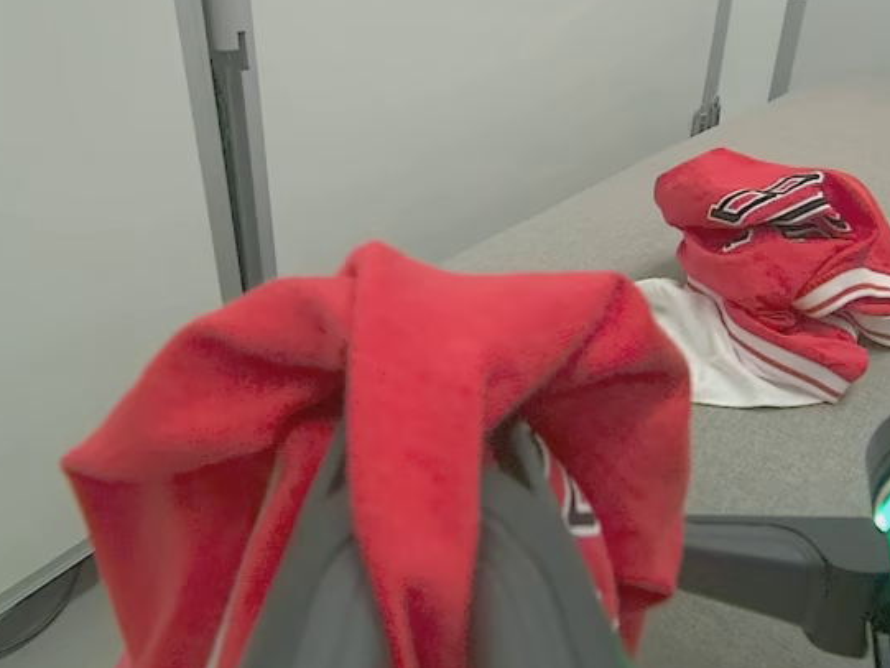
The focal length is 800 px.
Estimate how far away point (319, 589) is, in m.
0.068
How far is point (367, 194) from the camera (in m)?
0.907
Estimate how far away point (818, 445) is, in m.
0.430
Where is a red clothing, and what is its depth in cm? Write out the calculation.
Location: (790, 250)
Endpoints: (715, 149), (866, 361)
Apparent size = √((866 − 715)² + (361 − 149)²) = 260 px
Actual size ≈ 16.2 cm
Depth = focal length × actual size ÷ apparent size = 800 × 16.2 ÷ 260 = 49.8 cm
